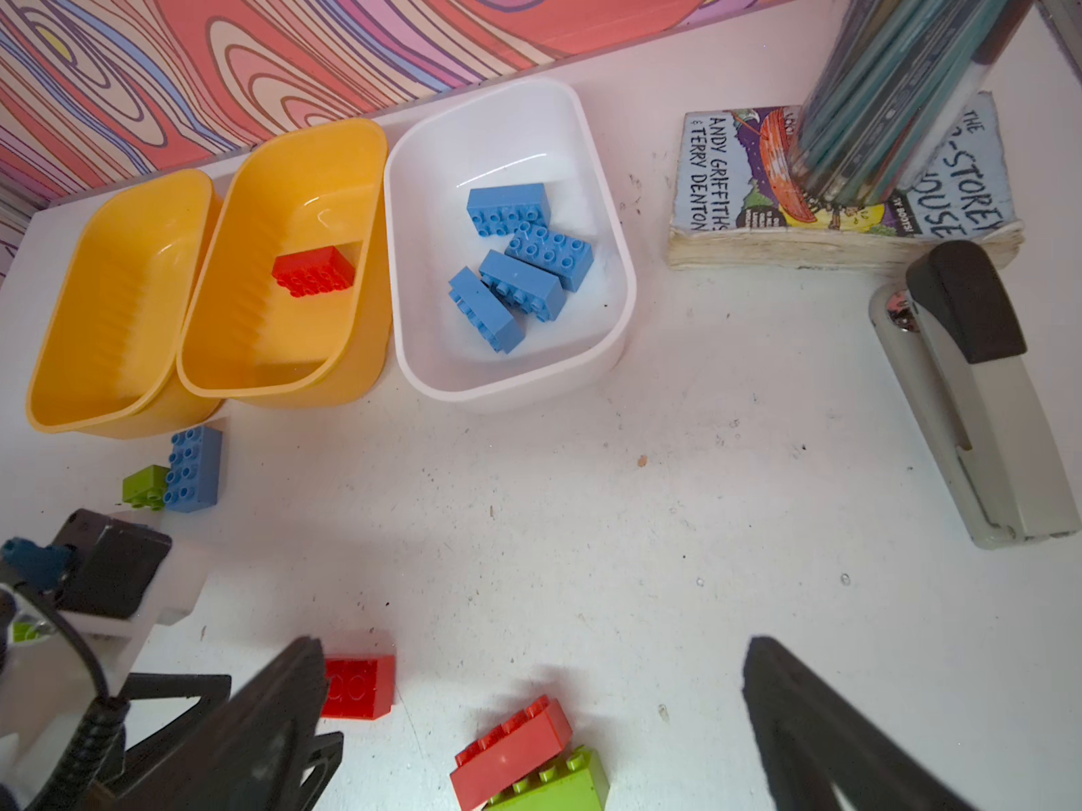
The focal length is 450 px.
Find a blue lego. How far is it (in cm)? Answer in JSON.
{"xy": [195, 446], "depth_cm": 38.9}
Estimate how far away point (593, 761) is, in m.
0.244
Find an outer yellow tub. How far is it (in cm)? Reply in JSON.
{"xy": [105, 381], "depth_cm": 45.1}
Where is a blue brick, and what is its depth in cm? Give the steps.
Location: (475, 299)
Opposite edges: (454, 277), (515, 346)
Size in the image = sqrt((515 - 454)^2 + (346 - 277)^2) = 92 px
Physical size: about 7.0 cm
Depth = focal length * physical size / size in the image = 450 * 7.0 / 92 = 34.2 cm
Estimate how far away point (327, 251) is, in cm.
40.5
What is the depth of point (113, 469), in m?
0.434
